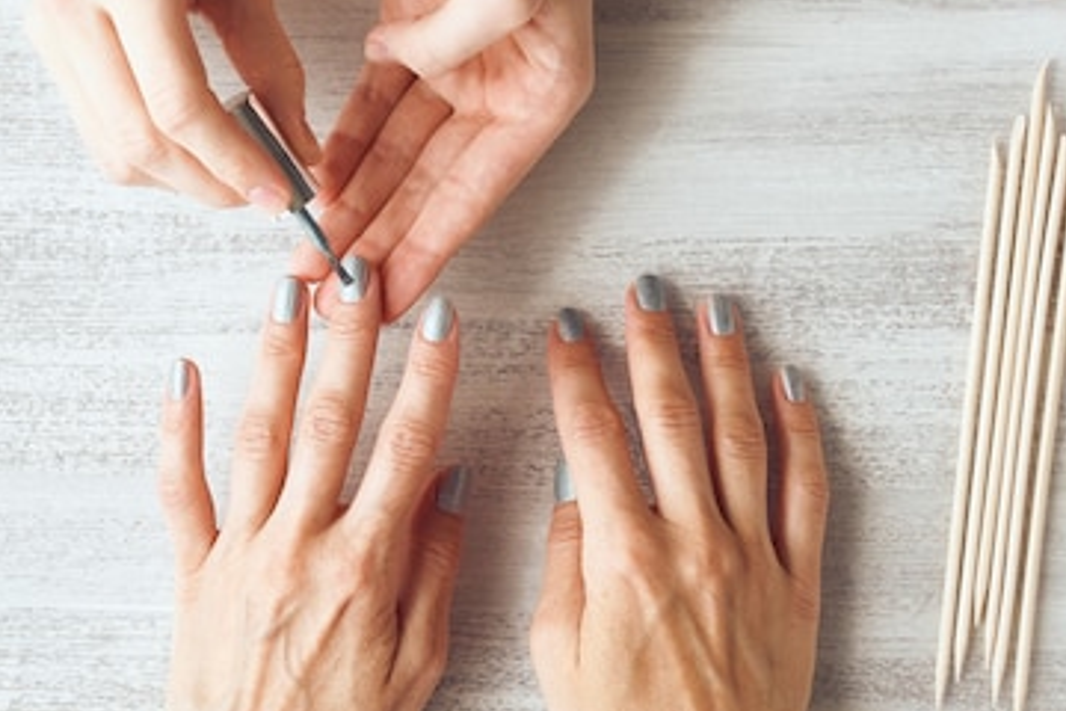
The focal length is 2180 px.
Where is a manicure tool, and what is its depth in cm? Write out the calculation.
Position in the image: (288, 170)
Edge pixels: (241, 93), (347, 282)
Size in pixels = sqrt((347 - 241)^2 + (282 - 93)^2) = 217 px
Physical size ≈ 6.0 cm
Distance from the camera = focal length * physical size / size in pixels = 2180 * 6.0 / 217 = 60.3 cm
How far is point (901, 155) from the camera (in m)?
0.644
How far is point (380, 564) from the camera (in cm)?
63.6
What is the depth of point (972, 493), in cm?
64.2
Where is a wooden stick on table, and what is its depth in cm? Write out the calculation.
Position in the image: (1017, 398)
Edge pixels: (993, 694), (1046, 108)
Size in pixels = sqrt((1046 - 993)^2 + (694 - 108)^2) = 588 px
Physical size ≈ 17.4 cm
Distance from the camera = focal length * physical size / size in pixels = 2180 * 17.4 / 588 = 64.5 cm
